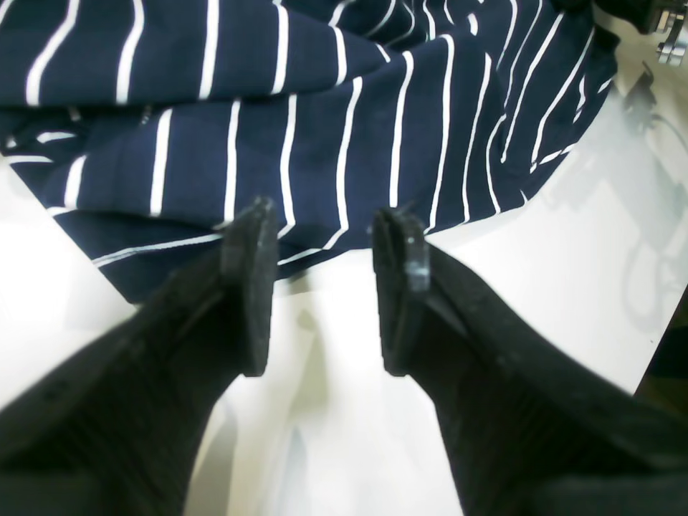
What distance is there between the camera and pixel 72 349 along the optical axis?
158 millimetres

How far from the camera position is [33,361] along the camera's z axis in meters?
0.153

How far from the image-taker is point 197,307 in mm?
74

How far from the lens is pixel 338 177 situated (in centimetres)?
19.2

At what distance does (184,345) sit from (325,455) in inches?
5.34

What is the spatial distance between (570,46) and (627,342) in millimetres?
196

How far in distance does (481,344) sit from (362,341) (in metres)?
0.132

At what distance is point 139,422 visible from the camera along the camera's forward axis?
65 mm

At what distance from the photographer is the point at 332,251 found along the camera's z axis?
0.194 meters

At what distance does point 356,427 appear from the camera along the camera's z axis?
188mm

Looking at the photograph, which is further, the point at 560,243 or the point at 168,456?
the point at 560,243

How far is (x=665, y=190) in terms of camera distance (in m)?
0.278

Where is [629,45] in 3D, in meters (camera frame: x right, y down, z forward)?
(0.210, -0.156, 0.292)

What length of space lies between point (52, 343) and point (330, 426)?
12.6 cm

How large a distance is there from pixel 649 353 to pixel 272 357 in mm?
237

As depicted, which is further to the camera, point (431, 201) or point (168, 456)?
point (431, 201)

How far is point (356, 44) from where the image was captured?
19.3 cm

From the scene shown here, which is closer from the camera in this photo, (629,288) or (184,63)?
(184,63)

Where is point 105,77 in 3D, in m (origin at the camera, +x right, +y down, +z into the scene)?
(-0.094, -0.071, 0.149)

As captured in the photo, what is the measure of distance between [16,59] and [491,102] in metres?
0.228

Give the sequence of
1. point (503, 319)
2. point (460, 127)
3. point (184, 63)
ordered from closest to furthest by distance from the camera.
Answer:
point (503, 319) → point (184, 63) → point (460, 127)

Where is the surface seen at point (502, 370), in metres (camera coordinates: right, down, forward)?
(0.025, 0.018, 0.063)

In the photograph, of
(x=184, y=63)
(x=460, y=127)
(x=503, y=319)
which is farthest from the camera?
(x=460, y=127)
